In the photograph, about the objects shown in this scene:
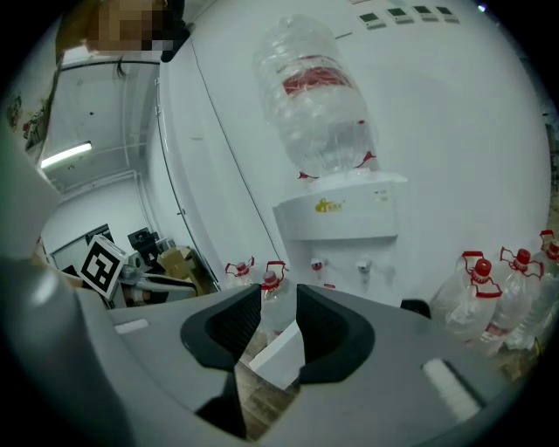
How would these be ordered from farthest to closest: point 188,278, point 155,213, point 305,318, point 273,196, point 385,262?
1. point 155,213
2. point 188,278
3. point 273,196
4. point 385,262
5. point 305,318

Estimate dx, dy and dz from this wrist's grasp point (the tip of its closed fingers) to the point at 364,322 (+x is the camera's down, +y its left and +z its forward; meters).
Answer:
(-0.002, -0.050, -0.057)

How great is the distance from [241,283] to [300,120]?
82.3 centimetres

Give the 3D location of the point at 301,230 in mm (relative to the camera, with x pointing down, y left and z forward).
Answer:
(22, -55, 305)

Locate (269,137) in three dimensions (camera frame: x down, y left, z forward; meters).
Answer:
(-0.380, 0.041, 0.544)

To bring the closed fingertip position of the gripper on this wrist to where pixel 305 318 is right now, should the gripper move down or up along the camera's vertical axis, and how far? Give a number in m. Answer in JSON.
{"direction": "down", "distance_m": 0.024}

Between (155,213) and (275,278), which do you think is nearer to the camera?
(275,278)

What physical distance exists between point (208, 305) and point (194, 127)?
3.679ft

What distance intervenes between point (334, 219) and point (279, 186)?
0.403m

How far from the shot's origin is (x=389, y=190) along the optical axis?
0.176 m

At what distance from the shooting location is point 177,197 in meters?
0.683

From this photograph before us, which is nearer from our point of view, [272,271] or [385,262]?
[385,262]

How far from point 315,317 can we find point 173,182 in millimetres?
931

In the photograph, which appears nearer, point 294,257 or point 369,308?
point 369,308

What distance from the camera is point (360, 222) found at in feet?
0.731

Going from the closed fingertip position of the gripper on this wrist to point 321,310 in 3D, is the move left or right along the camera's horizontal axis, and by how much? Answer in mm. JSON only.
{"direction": "right", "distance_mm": 35}

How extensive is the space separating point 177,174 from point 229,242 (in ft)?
1.828

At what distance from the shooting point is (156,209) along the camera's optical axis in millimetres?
2762

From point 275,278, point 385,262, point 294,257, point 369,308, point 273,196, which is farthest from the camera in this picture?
point 273,196

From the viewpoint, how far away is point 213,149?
0.779 metres

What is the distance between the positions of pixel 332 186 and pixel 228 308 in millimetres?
267

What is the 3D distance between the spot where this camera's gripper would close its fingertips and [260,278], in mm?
687

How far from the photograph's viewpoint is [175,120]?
0.633 metres

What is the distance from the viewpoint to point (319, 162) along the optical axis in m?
0.303

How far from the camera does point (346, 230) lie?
24.4 cm

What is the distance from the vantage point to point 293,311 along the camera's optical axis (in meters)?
0.530

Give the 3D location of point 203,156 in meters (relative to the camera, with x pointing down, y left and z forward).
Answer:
(-0.439, 0.517, 0.784)
